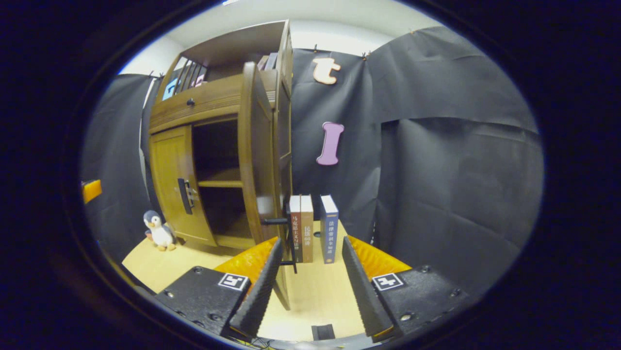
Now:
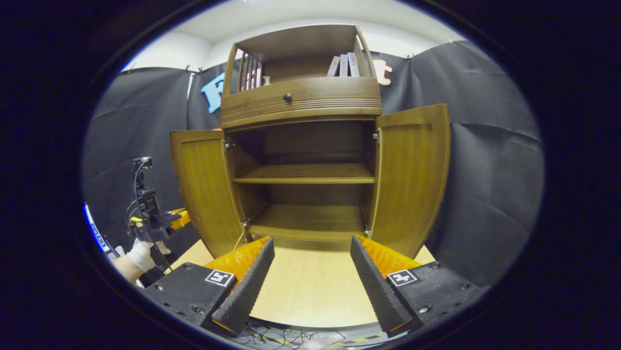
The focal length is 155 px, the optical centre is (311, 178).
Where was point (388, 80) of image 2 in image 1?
[333, 79]
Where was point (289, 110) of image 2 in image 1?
[191, 114]
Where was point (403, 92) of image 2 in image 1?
[350, 91]
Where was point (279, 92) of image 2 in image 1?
[188, 97]
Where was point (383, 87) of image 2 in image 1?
[324, 86]
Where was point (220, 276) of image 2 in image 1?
on the gripper
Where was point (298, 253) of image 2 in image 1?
[217, 258]
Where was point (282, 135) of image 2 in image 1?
[212, 139]
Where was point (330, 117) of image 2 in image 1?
[222, 117]
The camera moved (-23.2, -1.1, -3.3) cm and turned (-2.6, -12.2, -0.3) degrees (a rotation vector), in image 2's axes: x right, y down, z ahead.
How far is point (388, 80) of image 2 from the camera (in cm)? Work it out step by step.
Same point in image 1: (333, 79)
Lens distortion: too large to triangulate
Depth ~ 83.2 cm
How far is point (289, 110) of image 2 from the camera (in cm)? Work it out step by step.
Same point in image 1: (191, 114)
Lens distortion: too large to triangulate
Depth ~ 43.7 cm
